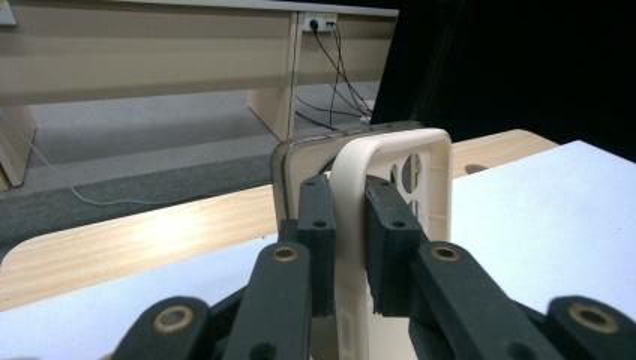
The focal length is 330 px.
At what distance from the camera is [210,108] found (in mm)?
2114

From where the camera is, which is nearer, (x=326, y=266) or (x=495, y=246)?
(x=326, y=266)

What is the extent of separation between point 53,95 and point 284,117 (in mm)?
976

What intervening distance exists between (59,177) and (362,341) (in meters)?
1.697

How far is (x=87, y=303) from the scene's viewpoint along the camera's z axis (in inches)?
8.78

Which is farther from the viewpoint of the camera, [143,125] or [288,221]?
[143,125]

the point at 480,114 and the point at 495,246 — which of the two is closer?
the point at 495,246

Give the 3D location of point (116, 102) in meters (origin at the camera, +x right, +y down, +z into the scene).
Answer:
(-1.263, -0.487, 2.028)

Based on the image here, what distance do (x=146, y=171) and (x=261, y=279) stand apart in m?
1.615

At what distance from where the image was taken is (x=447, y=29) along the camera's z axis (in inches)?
50.62

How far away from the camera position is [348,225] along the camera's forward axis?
95 millimetres

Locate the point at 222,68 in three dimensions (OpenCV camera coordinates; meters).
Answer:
(-0.421, -0.498, 1.442)

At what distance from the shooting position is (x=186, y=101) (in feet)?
7.124

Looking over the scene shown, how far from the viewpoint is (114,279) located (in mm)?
242

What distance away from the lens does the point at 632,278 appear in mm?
305

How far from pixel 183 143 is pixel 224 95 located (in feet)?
2.404

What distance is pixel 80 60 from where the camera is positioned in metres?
1.194

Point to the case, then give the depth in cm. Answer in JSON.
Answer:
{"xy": [408, 173], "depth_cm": 13.8}
